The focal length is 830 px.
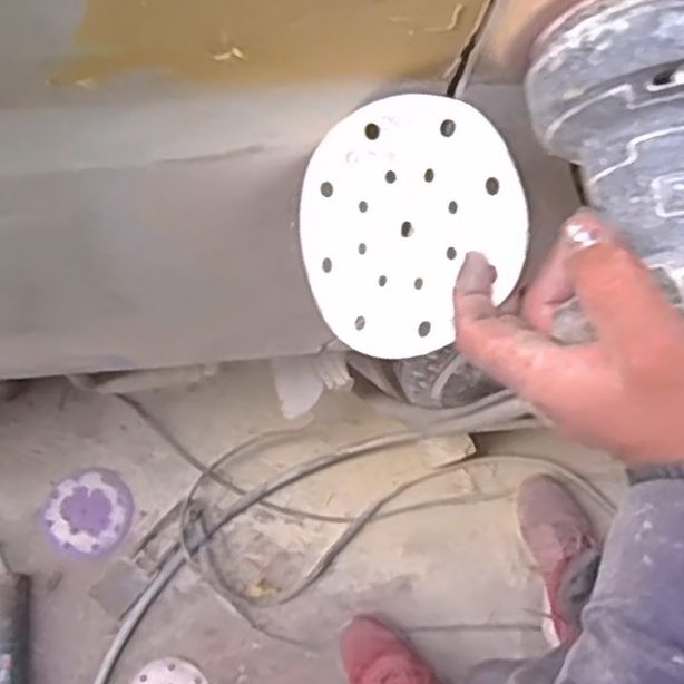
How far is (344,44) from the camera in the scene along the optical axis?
16.22 inches

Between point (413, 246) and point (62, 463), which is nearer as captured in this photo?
point (413, 246)

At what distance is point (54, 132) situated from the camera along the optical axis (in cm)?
44.2

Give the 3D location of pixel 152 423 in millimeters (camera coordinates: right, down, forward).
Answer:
(-322, 138, 1390)

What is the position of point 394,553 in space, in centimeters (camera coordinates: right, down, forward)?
(8.2, 33.8, 137.0)

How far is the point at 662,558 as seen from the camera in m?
0.338

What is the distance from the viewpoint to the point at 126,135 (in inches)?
17.92

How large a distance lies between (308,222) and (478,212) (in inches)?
4.57

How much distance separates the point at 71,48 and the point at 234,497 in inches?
41.34

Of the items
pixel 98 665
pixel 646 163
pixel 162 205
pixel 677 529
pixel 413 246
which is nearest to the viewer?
pixel 677 529

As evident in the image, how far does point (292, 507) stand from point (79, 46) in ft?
3.511

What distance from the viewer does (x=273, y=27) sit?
392mm

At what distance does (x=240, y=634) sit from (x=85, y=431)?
42.2cm

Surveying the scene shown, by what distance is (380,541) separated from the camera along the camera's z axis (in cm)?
137.3

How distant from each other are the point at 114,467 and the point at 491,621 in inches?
25.69

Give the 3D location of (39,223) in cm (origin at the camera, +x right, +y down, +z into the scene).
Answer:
(-19.4, -7.6, 51.8)

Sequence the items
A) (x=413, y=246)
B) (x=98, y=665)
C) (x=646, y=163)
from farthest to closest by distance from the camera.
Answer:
(x=98, y=665) → (x=413, y=246) → (x=646, y=163)

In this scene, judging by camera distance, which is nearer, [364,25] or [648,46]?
[648,46]

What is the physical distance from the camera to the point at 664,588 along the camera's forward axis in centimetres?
33.2

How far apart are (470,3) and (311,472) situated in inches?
41.47

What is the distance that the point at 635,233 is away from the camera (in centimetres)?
37.5

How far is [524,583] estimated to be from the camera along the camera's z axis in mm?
1365

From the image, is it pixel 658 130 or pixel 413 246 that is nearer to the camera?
pixel 658 130
